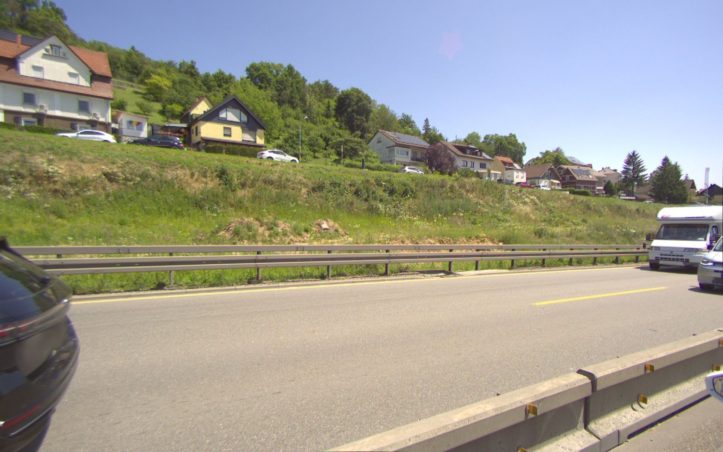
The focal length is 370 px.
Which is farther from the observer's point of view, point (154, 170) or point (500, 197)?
point (500, 197)

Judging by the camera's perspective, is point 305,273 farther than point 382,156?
No

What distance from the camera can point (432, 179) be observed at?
40645 millimetres

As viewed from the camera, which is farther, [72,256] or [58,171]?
[58,171]

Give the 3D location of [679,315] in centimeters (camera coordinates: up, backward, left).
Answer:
(-147, -655, -556)

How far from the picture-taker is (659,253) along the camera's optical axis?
16.3 meters

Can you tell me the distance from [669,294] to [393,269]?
7.03m

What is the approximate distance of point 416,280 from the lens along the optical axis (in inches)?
397

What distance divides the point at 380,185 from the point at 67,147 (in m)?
24.9

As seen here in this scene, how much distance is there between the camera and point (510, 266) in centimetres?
1417

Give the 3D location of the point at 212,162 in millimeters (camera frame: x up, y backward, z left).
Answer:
(5202, -30561, 12505)

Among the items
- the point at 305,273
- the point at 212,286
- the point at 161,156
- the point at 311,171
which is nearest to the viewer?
the point at 212,286

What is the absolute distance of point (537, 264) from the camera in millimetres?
15063

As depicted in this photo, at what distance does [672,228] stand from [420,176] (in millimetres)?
24878

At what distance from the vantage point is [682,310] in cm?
710

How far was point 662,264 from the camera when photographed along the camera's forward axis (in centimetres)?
1694

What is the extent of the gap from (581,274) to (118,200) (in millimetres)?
24063

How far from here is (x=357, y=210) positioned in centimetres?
3082

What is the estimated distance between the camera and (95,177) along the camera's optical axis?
76.1 ft

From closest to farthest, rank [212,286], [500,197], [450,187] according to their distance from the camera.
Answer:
[212,286]
[450,187]
[500,197]

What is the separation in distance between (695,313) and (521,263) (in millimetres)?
8305

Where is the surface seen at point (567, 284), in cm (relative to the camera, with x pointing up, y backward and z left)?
(-146, -1019, -558)

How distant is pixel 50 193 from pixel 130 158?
6586mm
